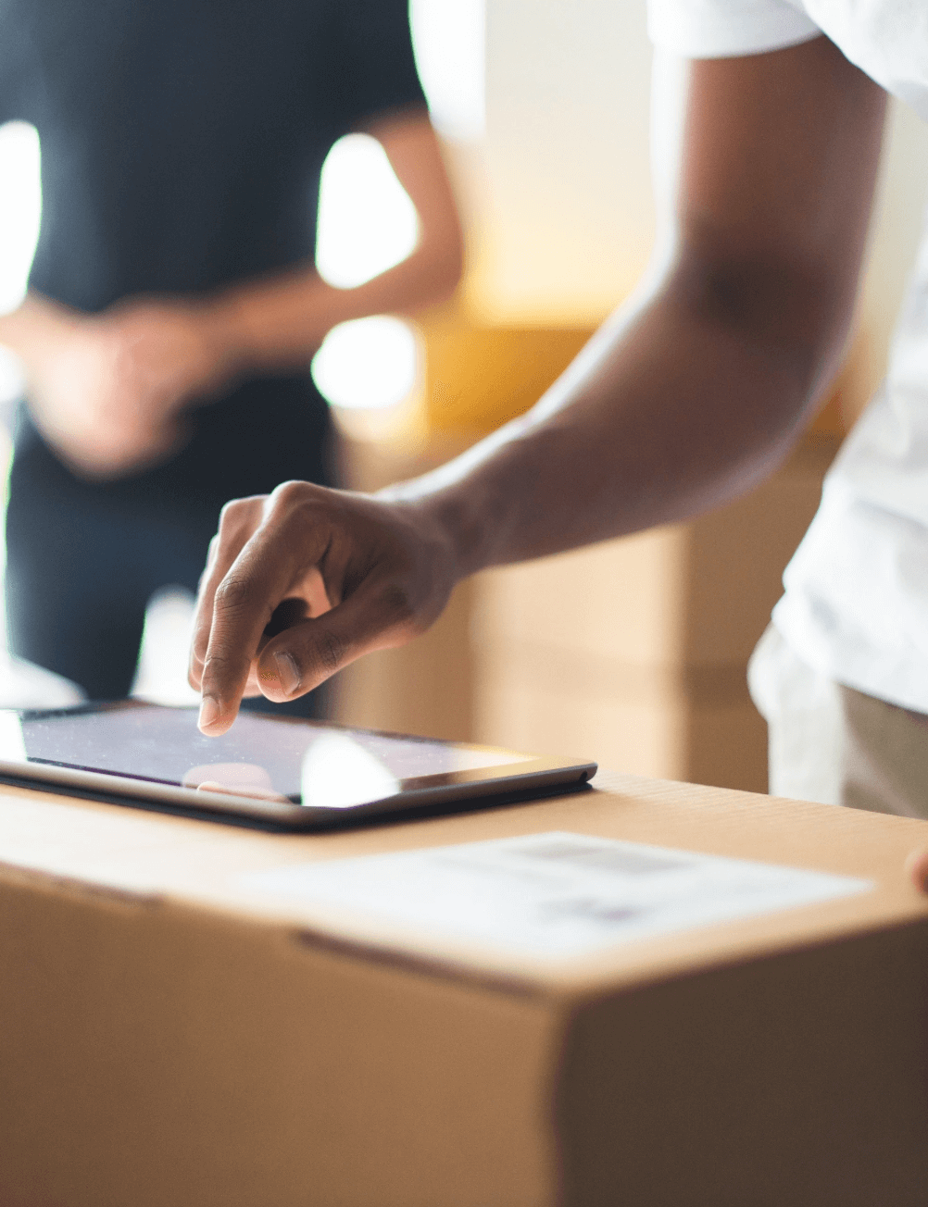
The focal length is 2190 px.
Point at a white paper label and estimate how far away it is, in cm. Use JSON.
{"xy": [555, 889], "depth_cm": 73.3}
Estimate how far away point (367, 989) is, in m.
0.677
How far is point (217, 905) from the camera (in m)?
0.716
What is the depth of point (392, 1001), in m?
0.672
